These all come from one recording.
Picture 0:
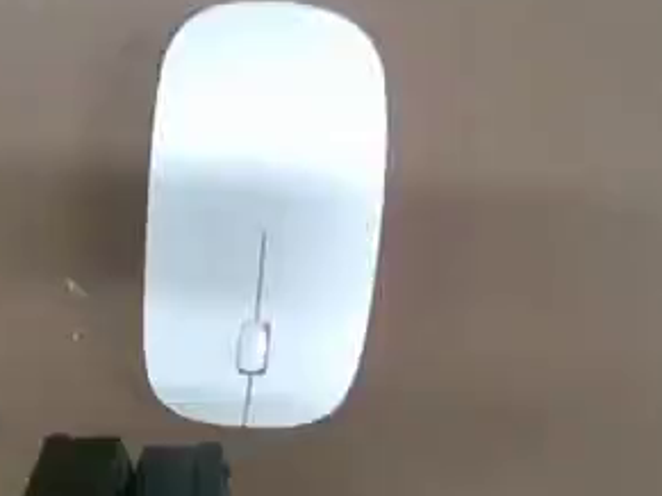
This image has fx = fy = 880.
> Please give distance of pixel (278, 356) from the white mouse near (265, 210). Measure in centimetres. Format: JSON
{"estimate_cm": 3.9}
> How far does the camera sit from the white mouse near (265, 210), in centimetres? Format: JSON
{"estimate_cm": 22.1}
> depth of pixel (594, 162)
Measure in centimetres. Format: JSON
{"estimate_cm": 24.8}
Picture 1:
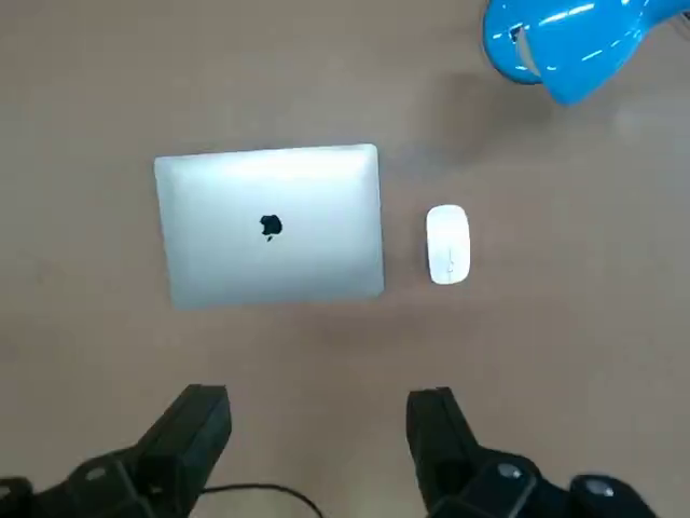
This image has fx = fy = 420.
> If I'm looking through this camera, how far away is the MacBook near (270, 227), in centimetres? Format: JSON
{"estimate_cm": 58.1}
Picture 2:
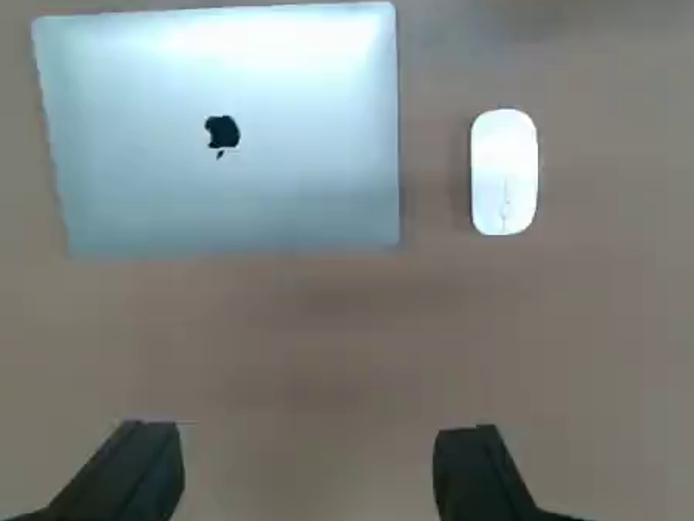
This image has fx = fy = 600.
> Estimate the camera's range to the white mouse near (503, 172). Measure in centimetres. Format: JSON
{"estimate_cm": 52.4}
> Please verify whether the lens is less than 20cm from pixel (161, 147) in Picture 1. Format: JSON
{"estimate": false}
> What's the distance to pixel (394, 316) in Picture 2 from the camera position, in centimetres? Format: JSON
{"estimate_cm": 57.7}
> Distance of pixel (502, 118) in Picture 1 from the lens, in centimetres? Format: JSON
{"estimate_cm": 57.0}
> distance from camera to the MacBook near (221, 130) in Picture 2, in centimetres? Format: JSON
{"estimate_cm": 51.8}
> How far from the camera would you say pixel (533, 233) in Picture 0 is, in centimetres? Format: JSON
{"estimate_cm": 24.9}
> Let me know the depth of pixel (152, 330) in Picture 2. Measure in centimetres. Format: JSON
{"estimate_cm": 57.9}
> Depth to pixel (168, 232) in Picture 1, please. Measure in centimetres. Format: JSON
{"estimate_cm": 58.3}
